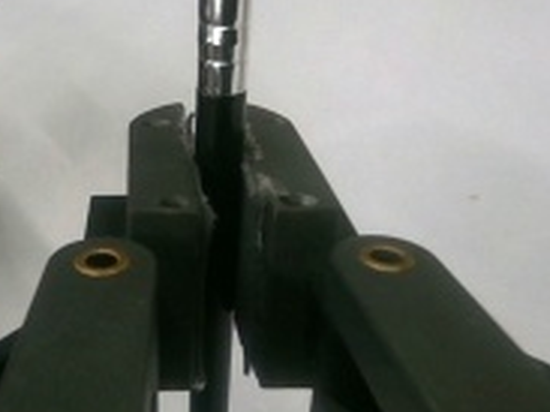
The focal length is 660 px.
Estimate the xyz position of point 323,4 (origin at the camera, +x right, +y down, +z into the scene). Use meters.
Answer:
(0.019, -0.083, 0.274)

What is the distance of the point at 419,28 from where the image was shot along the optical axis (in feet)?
0.807

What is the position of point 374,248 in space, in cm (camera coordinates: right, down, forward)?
(1.1, 0.5, 8.0)

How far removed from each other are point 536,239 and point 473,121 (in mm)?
45

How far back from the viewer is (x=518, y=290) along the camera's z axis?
0.590 feet

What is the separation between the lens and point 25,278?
0.254m

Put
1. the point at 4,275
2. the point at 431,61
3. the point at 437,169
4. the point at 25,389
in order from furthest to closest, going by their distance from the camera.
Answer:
the point at 4,275
the point at 431,61
the point at 437,169
the point at 25,389

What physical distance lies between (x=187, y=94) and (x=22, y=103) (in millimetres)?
107

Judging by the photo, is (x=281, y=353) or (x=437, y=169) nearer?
(x=281, y=353)

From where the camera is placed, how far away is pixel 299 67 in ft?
0.852

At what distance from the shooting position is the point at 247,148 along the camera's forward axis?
0.100 meters

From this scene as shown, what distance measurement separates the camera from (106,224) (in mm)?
89

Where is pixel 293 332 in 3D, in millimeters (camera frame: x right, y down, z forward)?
(2, 16, 85)

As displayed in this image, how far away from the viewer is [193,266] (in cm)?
8.2

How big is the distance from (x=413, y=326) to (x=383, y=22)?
0.677 feet

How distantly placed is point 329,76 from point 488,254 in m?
0.095

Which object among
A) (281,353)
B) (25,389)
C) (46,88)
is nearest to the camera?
(25,389)

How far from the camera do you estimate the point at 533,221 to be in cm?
18.9

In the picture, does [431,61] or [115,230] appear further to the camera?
[431,61]

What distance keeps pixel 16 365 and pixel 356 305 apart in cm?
3.5

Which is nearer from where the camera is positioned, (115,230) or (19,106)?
(115,230)

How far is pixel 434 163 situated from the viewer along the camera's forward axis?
0.211 m

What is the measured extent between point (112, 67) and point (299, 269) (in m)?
0.253
